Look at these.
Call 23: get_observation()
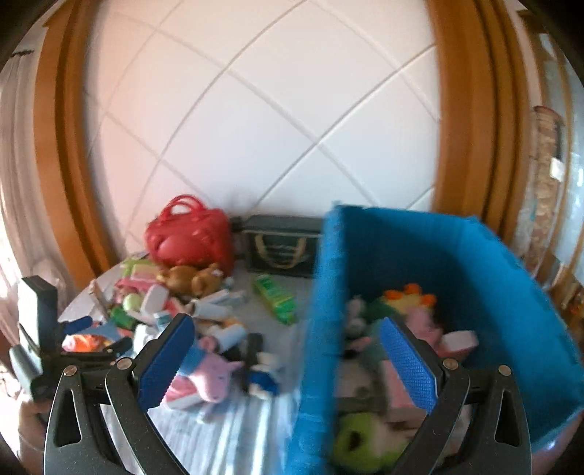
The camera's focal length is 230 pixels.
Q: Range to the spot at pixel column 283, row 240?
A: Roughly 701 mm.
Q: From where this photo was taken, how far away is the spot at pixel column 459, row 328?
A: Roughly 421 mm.
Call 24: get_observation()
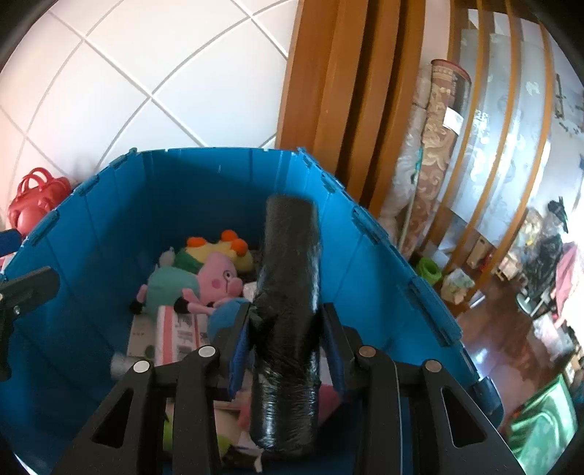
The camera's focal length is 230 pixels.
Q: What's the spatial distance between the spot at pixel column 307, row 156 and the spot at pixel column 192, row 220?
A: Roughly 309 mm.
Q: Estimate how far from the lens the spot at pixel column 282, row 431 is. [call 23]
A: Roughly 325 mm.
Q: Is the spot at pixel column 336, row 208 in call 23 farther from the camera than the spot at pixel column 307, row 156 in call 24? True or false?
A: True.
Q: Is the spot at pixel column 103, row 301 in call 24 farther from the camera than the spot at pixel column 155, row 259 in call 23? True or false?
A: False.
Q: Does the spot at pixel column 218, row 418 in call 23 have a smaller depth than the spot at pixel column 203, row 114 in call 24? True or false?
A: True.
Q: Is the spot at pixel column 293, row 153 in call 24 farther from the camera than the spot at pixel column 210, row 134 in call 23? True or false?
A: False.
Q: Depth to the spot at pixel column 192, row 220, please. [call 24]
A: Roughly 513 mm.
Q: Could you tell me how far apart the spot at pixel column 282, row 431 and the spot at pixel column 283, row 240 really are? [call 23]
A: Roughly 529 mm.
